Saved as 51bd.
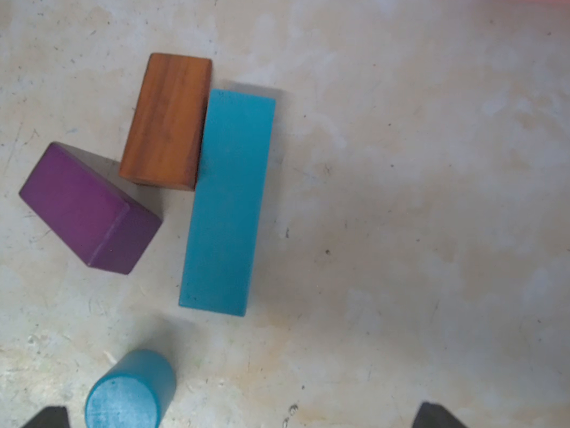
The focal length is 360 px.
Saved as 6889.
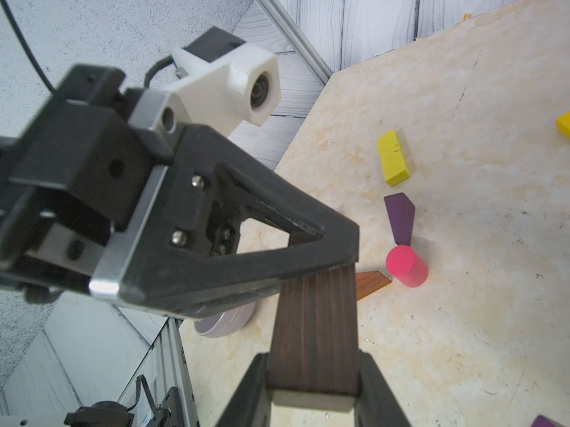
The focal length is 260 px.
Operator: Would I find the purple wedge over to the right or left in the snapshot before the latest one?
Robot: left
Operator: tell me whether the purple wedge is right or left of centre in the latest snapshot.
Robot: right
